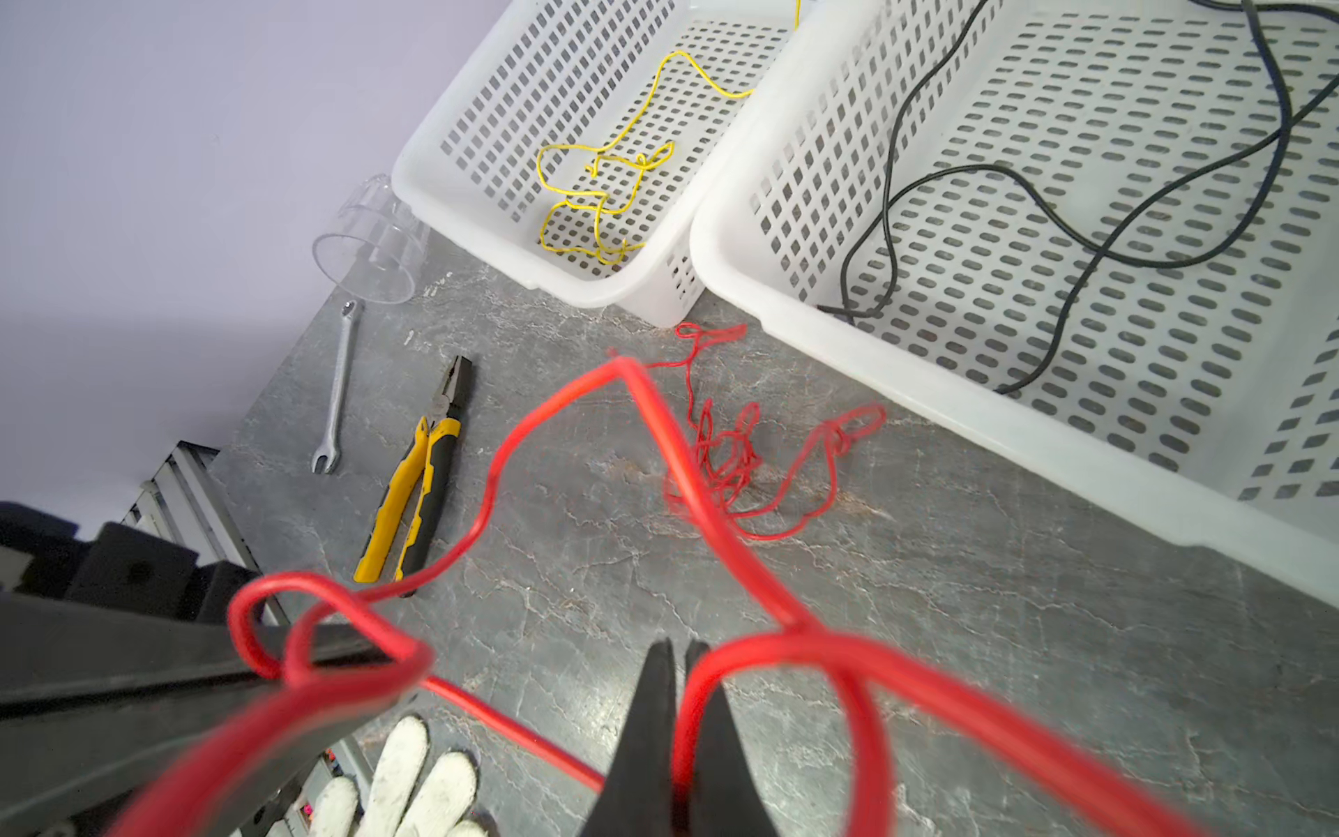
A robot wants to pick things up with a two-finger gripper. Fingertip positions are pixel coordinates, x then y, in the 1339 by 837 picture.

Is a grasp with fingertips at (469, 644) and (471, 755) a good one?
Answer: Yes

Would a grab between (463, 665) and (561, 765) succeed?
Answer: Yes

